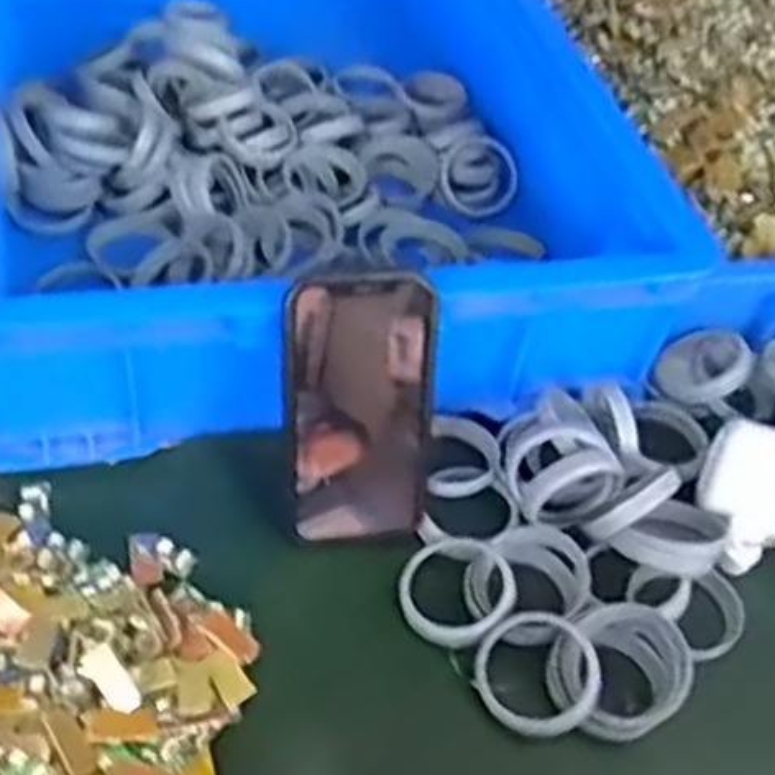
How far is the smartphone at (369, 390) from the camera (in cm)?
50.8
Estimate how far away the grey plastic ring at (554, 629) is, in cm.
48.3
